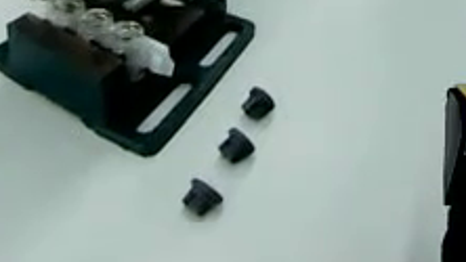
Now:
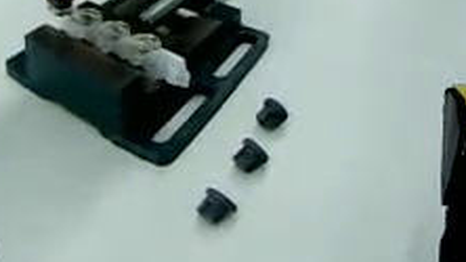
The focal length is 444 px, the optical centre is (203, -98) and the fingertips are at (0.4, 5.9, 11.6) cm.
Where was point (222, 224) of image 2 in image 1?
[208, 216]
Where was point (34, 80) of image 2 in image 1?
[17, 70]
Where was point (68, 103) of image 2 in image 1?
[50, 93]
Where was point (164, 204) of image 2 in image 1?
[150, 195]
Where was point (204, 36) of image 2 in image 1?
[189, 25]
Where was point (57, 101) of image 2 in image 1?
[40, 91]
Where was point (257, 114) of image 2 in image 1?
[242, 103]
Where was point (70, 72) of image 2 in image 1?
[52, 61]
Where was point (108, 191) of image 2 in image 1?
[93, 182]
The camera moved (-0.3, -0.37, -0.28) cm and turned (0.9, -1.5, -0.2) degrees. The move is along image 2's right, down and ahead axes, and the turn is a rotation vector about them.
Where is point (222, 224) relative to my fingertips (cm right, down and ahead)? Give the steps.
Match in image 1: (208, 216)
Lens distortion: too large to triangulate
Depth ≈ 18.0 cm
Right of the camera ≈ 1.0 cm
Down from the camera ≈ 16.3 cm
Offset = (right, down, depth) - fingertips = (1.0, 16.3, 18.0) - (0.4, 5.9, 11.6) = (0.6, 10.4, 6.4) cm
Would closing now pinch that exact spot? no
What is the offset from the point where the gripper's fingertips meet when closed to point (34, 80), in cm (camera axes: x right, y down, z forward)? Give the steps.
Match in image 1: (17, 70)
Lens distortion: too large to triangulate
Depth ≈ 25.7 cm
Right of the camera ≈ -11.0 cm
Down from the camera ≈ 11.6 cm
Offset = (right, down, depth) - fingertips = (-11.0, 11.6, 25.7) - (0.4, 5.9, 11.6) = (-11.4, 5.7, 14.1) cm
Would closing now pinch that exact spot? no
